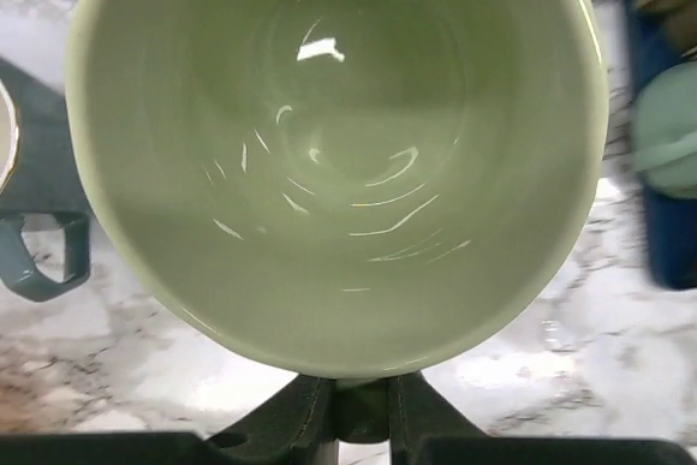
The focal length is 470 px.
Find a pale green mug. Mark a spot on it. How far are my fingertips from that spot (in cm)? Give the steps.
Where the fingertips would meet: at (367, 353), depth: about 14.9 cm
Pale green mug: at (345, 183), depth: about 15.7 cm
Ahead = object depth - fingertip depth = 15.7 - 14.9 = 0.8 cm
Right of the fingertips: about -0.8 cm
Down from the fingertips: about -5.6 cm
Distance = sqrt(ahead^2 + right^2 + down^2) = sqrt(0.8^2 + (-0.8)^2 + (-5.6)^2) = 5.7 cm
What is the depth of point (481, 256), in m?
0.117
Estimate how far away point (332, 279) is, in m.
0.130
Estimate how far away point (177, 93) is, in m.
0.113
